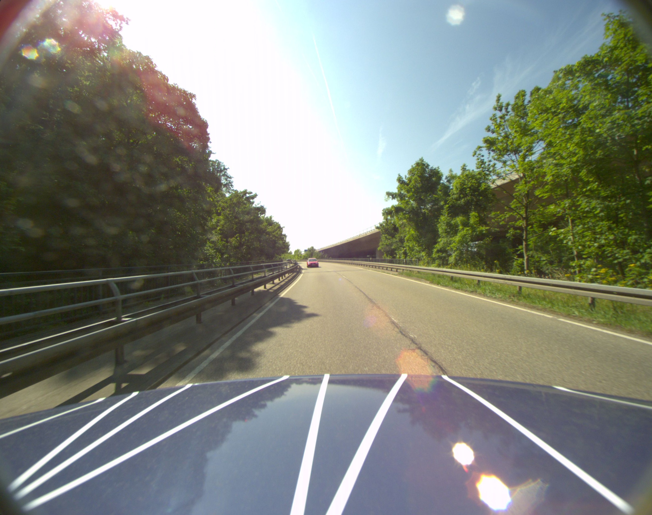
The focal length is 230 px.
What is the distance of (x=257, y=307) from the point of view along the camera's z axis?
7.63m

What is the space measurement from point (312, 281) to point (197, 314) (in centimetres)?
1137

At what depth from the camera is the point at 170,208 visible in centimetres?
1720

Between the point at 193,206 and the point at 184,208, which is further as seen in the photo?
the point at 193,206

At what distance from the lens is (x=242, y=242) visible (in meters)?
31.4

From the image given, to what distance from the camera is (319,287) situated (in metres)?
12.5

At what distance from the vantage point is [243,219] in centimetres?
2860

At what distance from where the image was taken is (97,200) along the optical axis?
9.92 meters

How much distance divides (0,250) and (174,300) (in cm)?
465

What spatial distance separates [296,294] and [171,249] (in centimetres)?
1021

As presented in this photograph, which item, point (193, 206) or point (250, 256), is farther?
point (250, 256)

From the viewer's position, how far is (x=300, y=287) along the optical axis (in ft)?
42.8

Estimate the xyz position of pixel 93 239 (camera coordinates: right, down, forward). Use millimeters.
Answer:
(-10063, -888, 9854)

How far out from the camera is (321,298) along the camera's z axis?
928 cm

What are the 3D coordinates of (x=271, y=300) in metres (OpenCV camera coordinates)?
(-2.16, 1.56, 8.93)

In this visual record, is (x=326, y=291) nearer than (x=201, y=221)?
Yes

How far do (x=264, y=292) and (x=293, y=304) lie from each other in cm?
289

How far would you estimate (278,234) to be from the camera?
35.9m

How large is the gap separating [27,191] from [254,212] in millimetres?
21241

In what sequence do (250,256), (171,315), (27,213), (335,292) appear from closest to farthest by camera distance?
(171,315)
(335,292)
(27,213)
(250,256)

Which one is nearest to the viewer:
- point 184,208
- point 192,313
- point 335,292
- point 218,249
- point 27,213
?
point 192,313

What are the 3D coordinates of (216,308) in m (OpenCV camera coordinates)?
(-2.63, 1.15, 5.41)

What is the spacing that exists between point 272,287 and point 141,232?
803 centimetres
